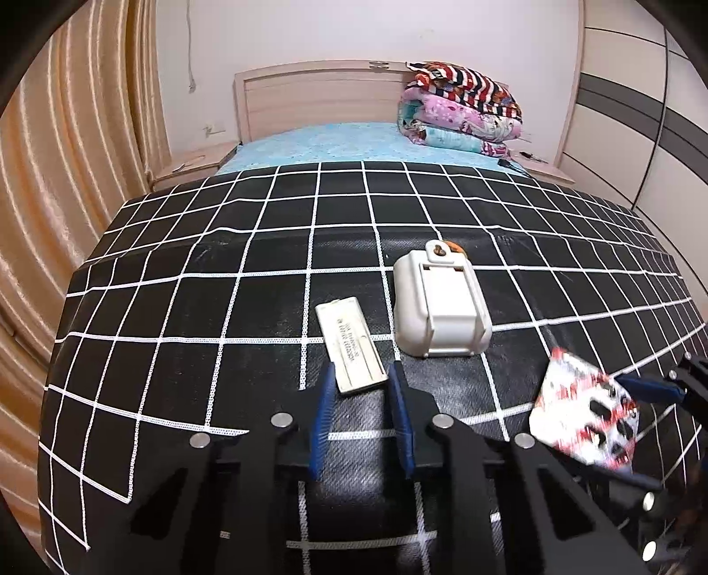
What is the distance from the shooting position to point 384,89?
1.30m

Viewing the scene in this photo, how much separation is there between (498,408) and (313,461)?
9.7 centimetres

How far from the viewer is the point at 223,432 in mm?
105

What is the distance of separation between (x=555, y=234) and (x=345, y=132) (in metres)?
1.46

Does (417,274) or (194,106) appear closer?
(417,274)

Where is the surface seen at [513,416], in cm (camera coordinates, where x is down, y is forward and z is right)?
(5.7, 11.3, 7.7)

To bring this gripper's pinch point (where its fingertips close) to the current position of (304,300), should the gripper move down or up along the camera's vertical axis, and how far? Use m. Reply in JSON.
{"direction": "up", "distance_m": 0.036}

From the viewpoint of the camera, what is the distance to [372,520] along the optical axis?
8.5 centimetres

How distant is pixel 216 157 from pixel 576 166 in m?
2.53

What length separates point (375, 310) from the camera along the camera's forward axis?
0.15 metres

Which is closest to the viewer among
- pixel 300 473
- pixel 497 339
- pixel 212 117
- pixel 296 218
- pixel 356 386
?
pixel 300 473

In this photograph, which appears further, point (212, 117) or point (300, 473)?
point (212, 117)

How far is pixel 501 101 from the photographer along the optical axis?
1.03 m

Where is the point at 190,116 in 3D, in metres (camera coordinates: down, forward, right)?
(-1.272, 1.243, -1.161)

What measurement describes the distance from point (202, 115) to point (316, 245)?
193.0 centimetres

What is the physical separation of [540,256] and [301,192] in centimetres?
22.5

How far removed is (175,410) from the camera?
0.356ft

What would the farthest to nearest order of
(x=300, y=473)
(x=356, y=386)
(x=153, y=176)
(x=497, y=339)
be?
(x=153, y=176), (x=497, y=339), (x=356, y=386), (x=300, y=473)

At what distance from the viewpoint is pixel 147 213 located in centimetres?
23.1

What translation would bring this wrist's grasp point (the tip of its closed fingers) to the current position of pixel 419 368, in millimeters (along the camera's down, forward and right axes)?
(-2, 1, 29)

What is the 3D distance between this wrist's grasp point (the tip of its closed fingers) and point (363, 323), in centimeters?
2.7

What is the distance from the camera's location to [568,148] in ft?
4.71

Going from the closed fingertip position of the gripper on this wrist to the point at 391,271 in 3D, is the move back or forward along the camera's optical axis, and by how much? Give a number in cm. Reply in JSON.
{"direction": "forward", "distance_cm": 4.5}

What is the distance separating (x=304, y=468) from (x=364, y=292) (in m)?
0.11

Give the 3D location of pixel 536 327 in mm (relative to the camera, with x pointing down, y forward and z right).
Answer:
(16, 148, 112)

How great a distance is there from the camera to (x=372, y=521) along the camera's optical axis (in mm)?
84

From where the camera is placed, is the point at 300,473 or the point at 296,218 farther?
the point at 296,218
